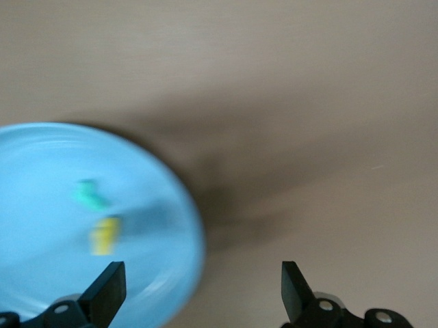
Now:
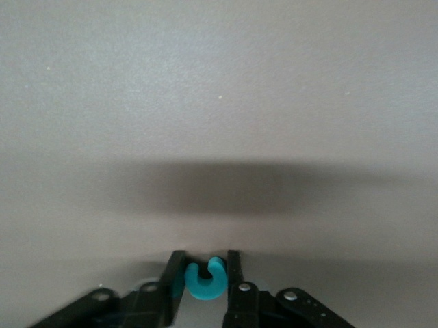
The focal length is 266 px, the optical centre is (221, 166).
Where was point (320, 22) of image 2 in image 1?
out of view
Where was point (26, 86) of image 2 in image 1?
[419, 92]
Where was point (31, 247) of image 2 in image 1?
[425, 186]
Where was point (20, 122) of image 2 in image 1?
[417, 115]
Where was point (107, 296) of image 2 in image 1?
on the gripper
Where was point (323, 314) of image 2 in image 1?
on the gripper
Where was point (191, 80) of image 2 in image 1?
out of view
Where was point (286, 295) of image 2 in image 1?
on the gripper
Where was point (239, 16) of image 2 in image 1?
out of view
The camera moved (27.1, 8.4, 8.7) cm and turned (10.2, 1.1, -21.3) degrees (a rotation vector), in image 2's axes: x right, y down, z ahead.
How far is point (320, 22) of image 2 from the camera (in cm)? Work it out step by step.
In image 1: out of view, so can't triangulate
Depth by eye ≈ 14.1 cm
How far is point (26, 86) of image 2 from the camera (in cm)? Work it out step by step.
In image 1: (419, 92)
Lens distortion: small
Corrected for the turn = (419, 92) rotated by (-10.2, -1.1, 21.3) degrees = (414, 214)
Parallax in x = 414 - 26 = 388 px
Pixels from centre = 414 - 221 = 193 px
Depth = (focal length · move right - pixels from centre · move ahead) / parallax = (266 · 27.1 - 193 · 8.7) / 388 = (7208.6 - 1679.1) / 388 = 5529.5 / 388 = 14.3 cm
